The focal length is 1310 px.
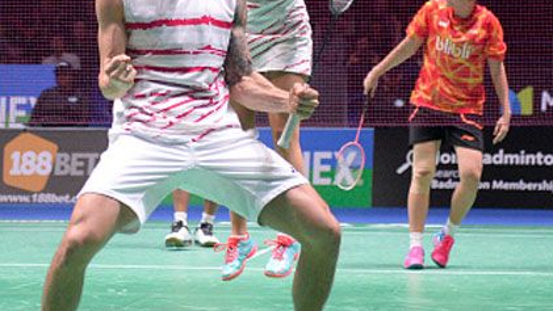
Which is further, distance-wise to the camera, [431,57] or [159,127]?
[431,57]

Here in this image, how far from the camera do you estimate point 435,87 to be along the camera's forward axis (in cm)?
869

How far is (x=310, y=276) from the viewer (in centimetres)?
472

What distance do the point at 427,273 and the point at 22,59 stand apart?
24.3ft

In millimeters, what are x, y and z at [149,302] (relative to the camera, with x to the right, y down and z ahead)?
(-669, 772, 6902)

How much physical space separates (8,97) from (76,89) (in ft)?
2.41

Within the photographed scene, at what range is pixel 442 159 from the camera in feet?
43.3

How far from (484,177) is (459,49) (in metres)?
4.90

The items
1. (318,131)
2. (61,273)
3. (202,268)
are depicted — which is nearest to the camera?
(61,273)

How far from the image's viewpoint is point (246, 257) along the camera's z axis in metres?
7.46

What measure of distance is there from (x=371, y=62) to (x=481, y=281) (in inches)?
246

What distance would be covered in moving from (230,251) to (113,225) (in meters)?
2.92

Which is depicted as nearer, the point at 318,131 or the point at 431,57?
the point at 431,57

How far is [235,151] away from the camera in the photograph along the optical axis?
15.4ft

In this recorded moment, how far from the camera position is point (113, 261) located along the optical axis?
29.0ft

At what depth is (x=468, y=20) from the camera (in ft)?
28.3

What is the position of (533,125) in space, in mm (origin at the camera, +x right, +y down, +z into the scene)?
(2590, -306, 13352)

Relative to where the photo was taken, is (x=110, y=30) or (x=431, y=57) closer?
(x=110, y=30)

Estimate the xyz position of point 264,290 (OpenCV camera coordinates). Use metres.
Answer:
(-0.07, 0.77, 7.48)

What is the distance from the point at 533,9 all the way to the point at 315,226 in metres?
10.1

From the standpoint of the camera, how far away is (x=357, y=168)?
12849 mm

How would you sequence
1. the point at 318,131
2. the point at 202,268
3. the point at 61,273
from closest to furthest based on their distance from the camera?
the point at 61,273
the point at 202,268
the point at 318,131

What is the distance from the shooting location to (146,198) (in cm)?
459
